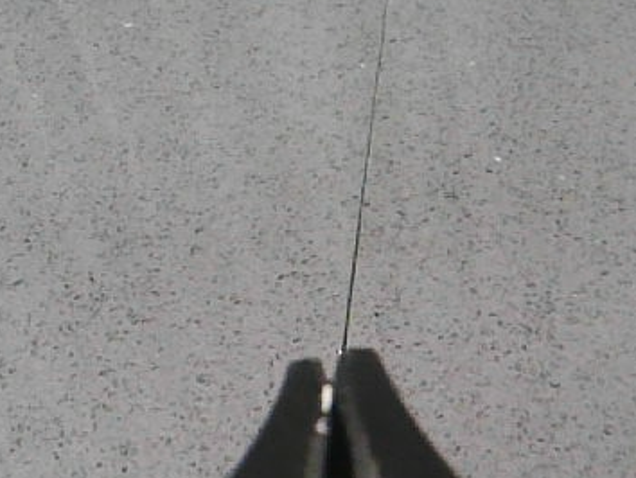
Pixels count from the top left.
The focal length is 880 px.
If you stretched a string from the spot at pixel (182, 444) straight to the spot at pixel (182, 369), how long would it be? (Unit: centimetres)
Around 3.3 centimetres.
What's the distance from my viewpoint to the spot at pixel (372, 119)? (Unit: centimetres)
44.9 centimetres from the camera.
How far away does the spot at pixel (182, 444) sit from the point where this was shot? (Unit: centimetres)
The camera is 34.5 centimetres from the spot at pixel (182, 444).
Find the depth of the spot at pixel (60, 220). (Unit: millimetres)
Close to 426 millimetres.
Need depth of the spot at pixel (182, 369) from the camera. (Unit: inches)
Depth: 14.4 inches.
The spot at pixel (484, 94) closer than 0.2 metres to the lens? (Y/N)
N.
